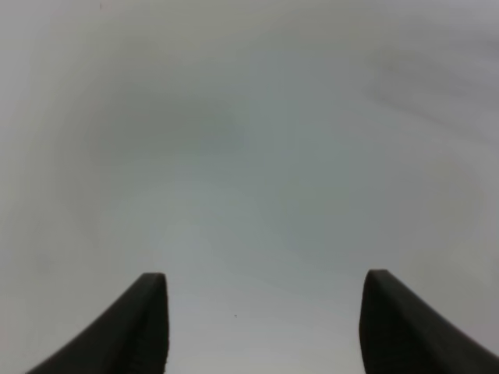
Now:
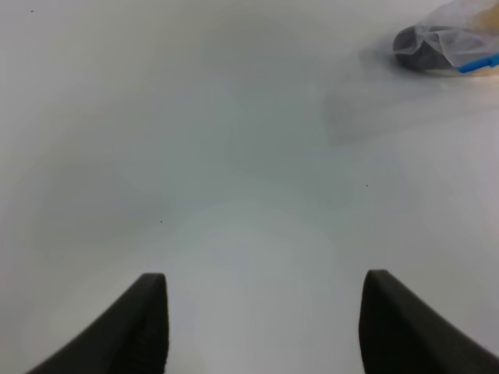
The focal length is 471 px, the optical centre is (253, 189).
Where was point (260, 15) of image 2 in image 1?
[387, 20]
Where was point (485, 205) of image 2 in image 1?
out of view
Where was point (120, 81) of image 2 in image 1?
[210, 112]
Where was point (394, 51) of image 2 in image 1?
out of view
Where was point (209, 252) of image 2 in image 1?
out of view
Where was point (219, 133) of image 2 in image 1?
[327, 202]
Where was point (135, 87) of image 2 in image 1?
[227, 123]
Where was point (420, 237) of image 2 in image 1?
out of view
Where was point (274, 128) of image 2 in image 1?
[398, 199]
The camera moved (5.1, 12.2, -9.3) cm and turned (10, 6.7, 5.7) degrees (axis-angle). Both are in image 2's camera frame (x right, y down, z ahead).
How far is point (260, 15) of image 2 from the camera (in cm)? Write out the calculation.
Same point in image 1: (387, 20)
Lens distortion: small
Corrected for the turn = (387, 20) rotated by (-10, -6.7, -5.7) degrees = (312, 102)
Parallax in y = 102 - 15 = 87 px
Pixels from centre = 102 - 189 = -87 px
Depth = (focal length * move down - pixels from centre * move ahead) / parallax = (471 * 12.2 - (-87) * (-9.3)) / 87 = (5746.2 - 809.1) / 87 = 4937.1 / 87 = 56.7 cm
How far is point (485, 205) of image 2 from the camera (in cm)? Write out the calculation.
Same point in image 1: out of view, so can't triangulate
Depth by eye ≈ 41.6 cm
